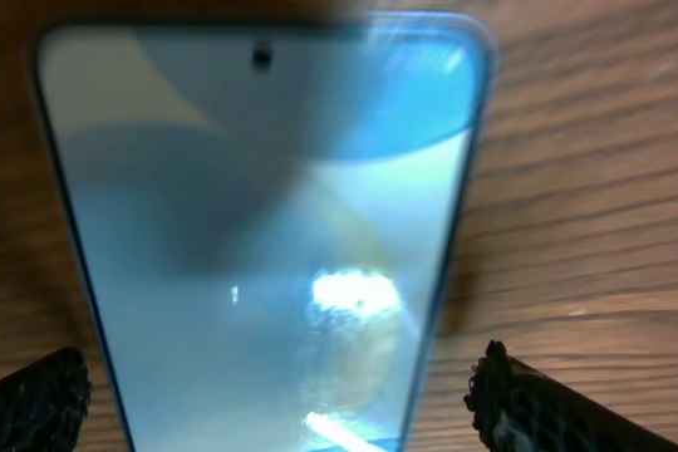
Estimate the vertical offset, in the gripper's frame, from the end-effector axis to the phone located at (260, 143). 5.1 centimeters up.
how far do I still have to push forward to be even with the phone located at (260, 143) 0.9 centimeters.
